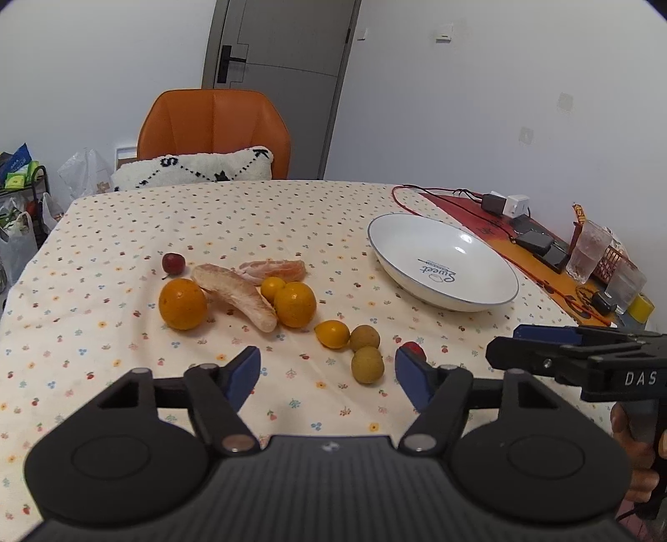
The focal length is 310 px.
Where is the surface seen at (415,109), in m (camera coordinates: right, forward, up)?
(0.412, 1.280, 0.801)

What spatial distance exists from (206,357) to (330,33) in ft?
6.869

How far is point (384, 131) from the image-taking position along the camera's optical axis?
151.1 cm

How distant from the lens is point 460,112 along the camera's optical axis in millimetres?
1065

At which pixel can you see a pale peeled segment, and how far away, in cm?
(235, 296), 25.4 cm

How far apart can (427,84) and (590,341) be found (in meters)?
1.402

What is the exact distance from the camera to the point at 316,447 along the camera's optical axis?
0.188 ft

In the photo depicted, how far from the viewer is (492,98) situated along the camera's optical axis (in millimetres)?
909

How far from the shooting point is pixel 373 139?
160.0 cm

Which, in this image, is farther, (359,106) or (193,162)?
(359,106)

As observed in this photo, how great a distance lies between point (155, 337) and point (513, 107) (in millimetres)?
1212

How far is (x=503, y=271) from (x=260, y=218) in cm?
35.3

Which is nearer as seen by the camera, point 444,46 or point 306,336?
point 306,336

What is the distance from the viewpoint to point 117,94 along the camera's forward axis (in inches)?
47.75

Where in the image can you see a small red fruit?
[412,348]

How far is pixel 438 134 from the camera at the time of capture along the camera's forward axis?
1.196 metres

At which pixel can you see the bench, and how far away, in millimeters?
(104, 233), 333 millimeters

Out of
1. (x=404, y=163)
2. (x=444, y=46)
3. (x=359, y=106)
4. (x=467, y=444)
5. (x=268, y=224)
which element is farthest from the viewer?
(x=359, y=106)

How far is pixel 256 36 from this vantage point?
1.373 metres

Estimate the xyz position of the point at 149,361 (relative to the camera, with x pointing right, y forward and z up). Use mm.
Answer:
(-140, 207, -65)
